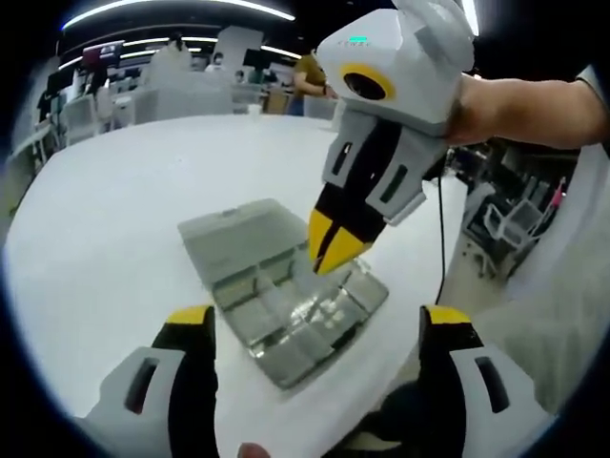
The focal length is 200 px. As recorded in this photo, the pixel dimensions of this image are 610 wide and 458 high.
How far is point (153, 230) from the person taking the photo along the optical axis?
242mm

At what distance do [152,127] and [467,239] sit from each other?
11.638 ft

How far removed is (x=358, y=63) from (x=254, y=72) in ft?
14.117

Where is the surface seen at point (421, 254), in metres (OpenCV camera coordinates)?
(0.224, 0.068, 0.377)

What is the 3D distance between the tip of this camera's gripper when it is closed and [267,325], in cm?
10.8

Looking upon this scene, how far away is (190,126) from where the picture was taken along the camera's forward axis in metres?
0.668

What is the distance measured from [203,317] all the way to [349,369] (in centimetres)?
17.3

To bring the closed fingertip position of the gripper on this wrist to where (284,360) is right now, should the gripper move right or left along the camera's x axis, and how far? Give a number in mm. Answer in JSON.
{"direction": "left", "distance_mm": 28}

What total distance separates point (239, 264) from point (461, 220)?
0.757 m

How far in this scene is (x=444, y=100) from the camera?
68 millimetres

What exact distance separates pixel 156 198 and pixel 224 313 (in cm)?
26.6

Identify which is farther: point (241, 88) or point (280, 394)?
point (241, 88)

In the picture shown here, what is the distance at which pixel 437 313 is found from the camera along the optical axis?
9.4cm

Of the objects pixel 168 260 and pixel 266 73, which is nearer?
pixel 168 260

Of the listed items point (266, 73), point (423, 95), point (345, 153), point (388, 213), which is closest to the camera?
point (423, 95)

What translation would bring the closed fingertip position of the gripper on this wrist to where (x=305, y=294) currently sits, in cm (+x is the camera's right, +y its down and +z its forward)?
(-0.9, 4.1, 12.0)

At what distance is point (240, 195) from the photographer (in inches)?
14.74

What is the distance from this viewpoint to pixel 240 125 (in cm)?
78.6

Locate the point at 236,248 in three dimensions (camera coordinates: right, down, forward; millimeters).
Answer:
(-102, 35, 252)

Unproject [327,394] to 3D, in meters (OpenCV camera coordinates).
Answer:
(0.013, 0.173, 0.148)

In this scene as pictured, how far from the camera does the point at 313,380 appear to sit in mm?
159

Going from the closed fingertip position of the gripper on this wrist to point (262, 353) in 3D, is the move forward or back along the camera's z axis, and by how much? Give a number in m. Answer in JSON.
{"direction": "forward", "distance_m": 0.046}

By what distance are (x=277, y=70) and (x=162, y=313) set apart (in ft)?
15.211

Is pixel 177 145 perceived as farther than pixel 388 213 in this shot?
Yes

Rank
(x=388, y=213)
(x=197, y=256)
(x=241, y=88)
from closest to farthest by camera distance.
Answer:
1. (x=388, y=213)
2. (x=197, y=256)
3. (x=241, y=88)

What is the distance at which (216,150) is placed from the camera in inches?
20.33

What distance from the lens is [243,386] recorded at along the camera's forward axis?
13.5 centimetres
